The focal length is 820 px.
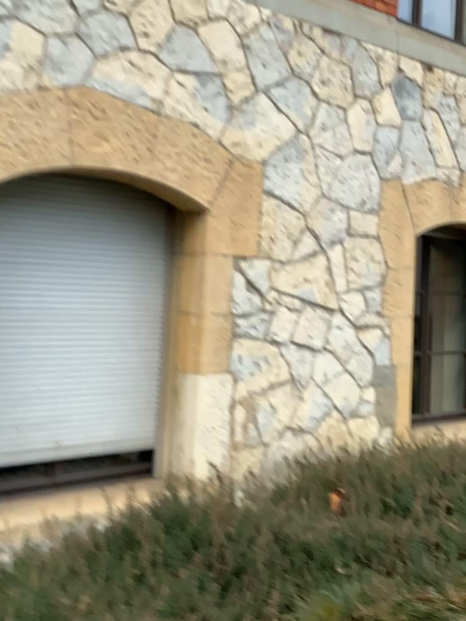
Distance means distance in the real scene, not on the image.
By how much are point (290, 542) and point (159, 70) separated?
267 cm

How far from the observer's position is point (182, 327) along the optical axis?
4943 millimetres

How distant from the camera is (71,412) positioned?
4725 mm

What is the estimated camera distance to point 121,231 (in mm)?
4864

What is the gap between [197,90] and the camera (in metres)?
4.70

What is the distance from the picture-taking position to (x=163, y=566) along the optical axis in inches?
119

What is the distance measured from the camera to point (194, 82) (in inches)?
184

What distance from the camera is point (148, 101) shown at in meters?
4.47

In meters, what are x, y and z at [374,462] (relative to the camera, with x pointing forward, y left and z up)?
(4.16, -0.71, -0.75)

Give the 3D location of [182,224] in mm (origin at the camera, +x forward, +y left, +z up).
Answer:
(4940, 303, 519)

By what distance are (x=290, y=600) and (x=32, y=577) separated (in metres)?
0.80

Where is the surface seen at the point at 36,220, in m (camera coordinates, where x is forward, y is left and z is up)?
(4.49, 1.06, 0.49)

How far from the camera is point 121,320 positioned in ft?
16.1

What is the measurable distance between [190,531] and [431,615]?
1841mm

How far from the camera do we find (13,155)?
4.01 m
